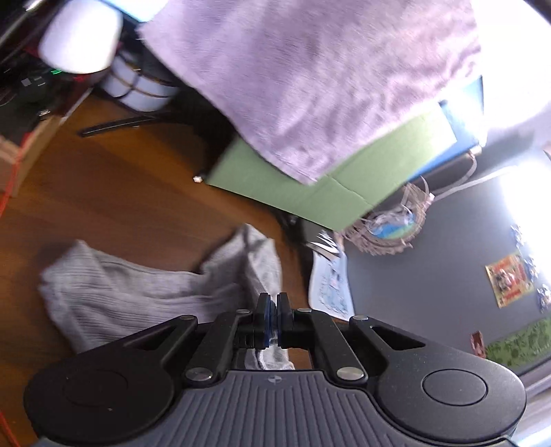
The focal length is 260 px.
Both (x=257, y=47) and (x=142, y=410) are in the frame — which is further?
(x=257, y=47)

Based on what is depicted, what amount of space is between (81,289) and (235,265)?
178 mm

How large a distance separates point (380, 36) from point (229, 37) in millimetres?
156

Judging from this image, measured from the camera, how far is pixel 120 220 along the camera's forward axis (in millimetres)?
207

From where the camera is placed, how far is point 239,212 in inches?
14.61

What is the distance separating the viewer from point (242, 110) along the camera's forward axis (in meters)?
0.25

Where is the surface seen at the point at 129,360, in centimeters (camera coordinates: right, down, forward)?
(-4.3, 3.5, 6.0)

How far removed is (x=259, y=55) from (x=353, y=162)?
21.2cm

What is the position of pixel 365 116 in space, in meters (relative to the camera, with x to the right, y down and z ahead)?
(0.111, -0.153, 0.276)

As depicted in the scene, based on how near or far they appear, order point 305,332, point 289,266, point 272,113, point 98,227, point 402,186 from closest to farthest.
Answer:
1. point 305,332
2. point 98,227
3. point 272,113
4. point 289,266
5. point 402,186

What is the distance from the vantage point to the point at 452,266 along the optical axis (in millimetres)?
473

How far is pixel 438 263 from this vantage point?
1.630ft

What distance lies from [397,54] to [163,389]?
1.104 feet

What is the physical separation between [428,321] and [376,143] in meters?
0.40

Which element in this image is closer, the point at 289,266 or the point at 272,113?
the point at 272,113

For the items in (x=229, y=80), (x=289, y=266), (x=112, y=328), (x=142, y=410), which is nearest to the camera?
(x=142, y=410)

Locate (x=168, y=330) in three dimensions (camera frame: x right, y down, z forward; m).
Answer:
(-0.039, 0.033, 0.084)

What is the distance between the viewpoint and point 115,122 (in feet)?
0.73

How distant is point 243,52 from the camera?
0.20 metres

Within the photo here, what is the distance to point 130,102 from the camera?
23.9 cm

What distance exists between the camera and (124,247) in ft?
0.66

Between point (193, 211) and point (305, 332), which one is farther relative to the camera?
point (193, 211)

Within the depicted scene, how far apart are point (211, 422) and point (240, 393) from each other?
0.01 m
